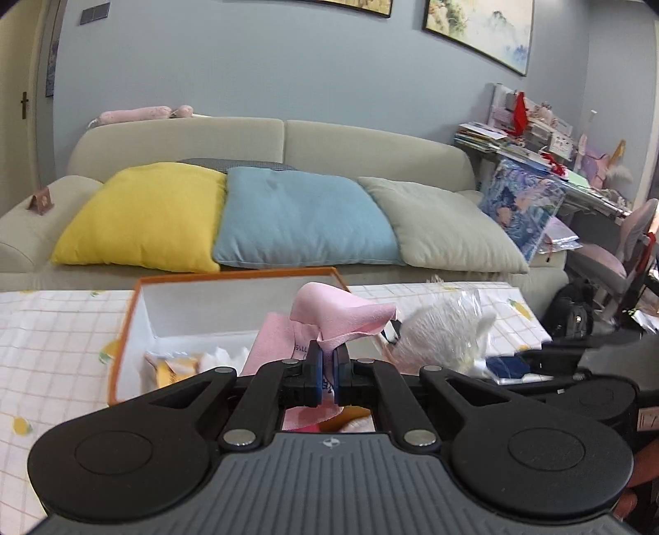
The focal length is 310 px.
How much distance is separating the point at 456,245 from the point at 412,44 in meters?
1.169

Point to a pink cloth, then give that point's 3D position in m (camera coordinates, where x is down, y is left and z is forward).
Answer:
[338, 317], at (0.019, -0.003, 0.142)

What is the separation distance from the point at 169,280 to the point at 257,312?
14.3 cm

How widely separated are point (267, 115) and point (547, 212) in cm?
119.0

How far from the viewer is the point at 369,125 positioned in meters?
1.359

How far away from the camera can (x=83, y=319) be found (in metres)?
0.408

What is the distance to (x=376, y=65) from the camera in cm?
120.1

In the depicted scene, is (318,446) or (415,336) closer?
(318,446)

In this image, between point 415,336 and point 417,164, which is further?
point 417,164

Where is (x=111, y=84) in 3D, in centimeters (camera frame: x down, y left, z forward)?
(-87.5, 100.0, 92.2)

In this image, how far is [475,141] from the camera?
1351 mm

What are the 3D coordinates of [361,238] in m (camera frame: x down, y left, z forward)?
(-0.081, -0.066, 0.662)

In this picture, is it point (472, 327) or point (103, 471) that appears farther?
point (472, 327)

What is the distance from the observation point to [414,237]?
0.691 m

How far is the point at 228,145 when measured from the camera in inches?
42.88

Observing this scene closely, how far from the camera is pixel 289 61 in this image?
3.646ft

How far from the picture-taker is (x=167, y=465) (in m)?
0.046

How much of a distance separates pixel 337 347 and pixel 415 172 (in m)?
1.348
